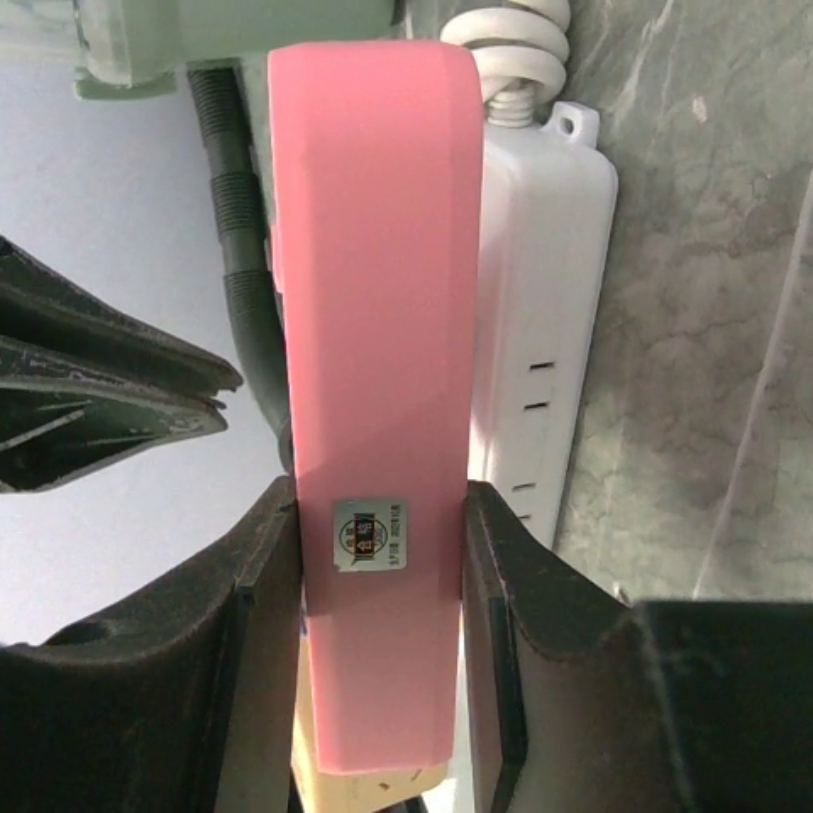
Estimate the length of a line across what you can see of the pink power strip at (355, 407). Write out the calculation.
Real size ≈ 2.9 cm
Edges: (292, 410), (470, 403)
Apparent size = √((470 − 292)² + (410 − 403)²) = 178 px
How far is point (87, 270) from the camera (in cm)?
73.5
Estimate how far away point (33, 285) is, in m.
0.215
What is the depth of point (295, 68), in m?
0.102
